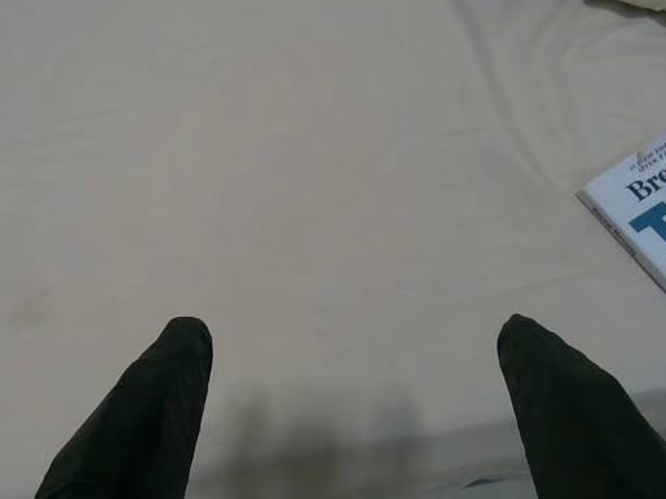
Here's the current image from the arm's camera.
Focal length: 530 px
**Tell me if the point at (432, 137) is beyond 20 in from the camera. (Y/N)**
N

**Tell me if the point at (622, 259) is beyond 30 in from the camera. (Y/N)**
N

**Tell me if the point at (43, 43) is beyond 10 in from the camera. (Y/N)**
Y

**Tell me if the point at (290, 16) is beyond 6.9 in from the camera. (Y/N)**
Y

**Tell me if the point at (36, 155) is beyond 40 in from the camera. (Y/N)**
N

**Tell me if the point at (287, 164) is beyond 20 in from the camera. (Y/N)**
N

